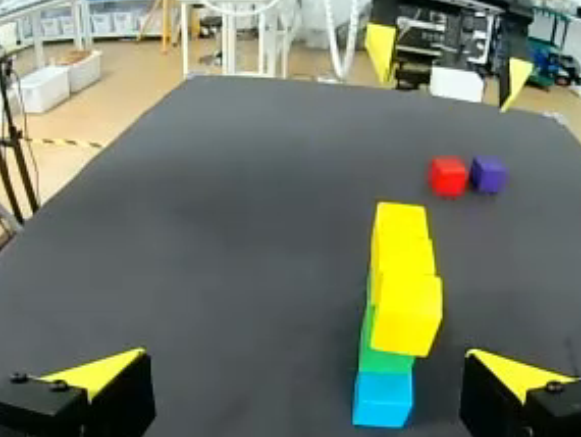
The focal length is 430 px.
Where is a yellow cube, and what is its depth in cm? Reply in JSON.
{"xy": [406, 313], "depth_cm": 19.4}
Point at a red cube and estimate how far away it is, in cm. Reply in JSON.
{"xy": [447, 178], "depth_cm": 44.0}
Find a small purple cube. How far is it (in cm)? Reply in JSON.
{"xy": [488, 174], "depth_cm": 44.9}
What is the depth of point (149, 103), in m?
2.635
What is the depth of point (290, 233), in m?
0.378
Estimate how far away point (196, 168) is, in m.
0.464
